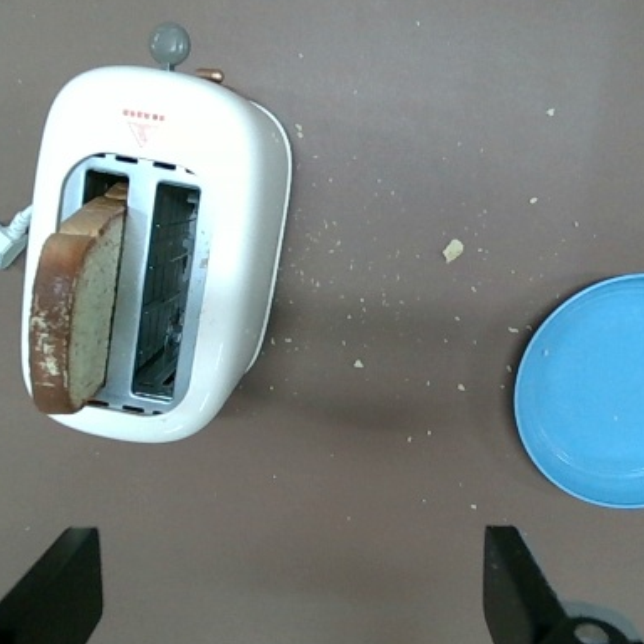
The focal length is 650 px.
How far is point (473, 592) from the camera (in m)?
0.581
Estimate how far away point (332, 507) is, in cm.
56.9
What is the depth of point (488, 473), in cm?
56.0
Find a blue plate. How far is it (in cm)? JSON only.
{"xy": [641, 374], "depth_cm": 53.6}
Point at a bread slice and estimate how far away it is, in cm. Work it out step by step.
Position in the image: (74, 285)
Edges: (59, 413), (85, 205)
Span in the image = sqrt((85 - 59)**2 + (413 - 205)**2) = 210 px
Real span ~ 10.9 cm
Distance from the camera = focal length * real span / span in the image = 650 * 10.9 / 210 = 33.7 cm
